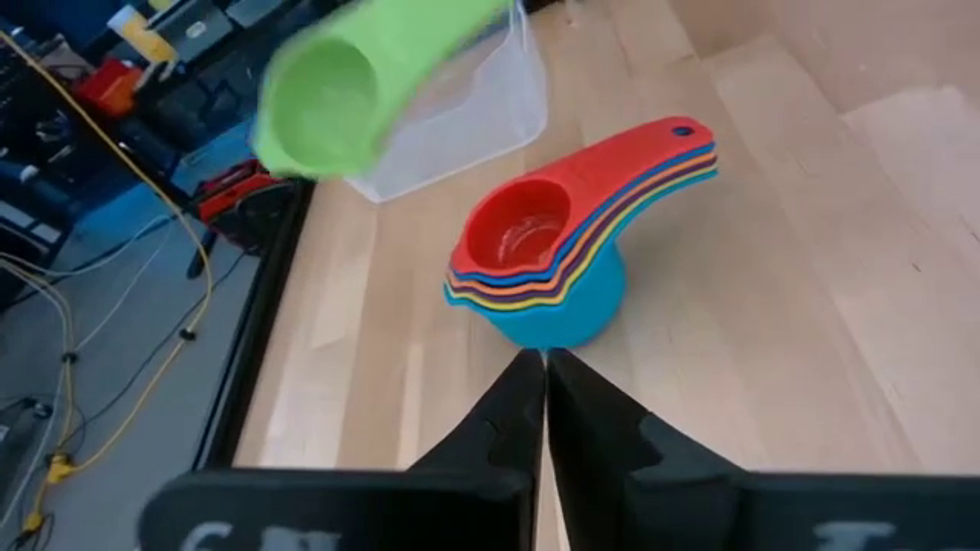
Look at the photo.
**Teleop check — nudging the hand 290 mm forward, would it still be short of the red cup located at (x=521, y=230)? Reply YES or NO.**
NO

